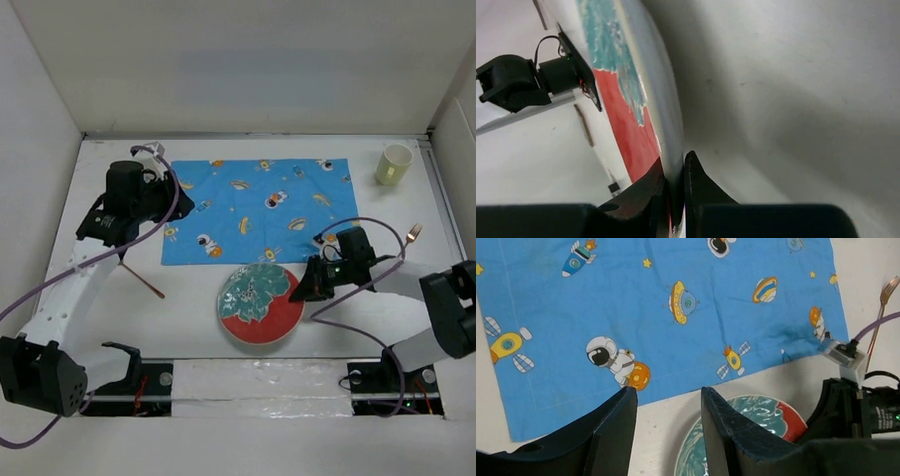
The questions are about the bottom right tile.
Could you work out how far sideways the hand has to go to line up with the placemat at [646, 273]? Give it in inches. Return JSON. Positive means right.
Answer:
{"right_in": -1.3}
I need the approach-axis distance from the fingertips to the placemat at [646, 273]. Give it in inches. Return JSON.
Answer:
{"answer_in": 9.4}
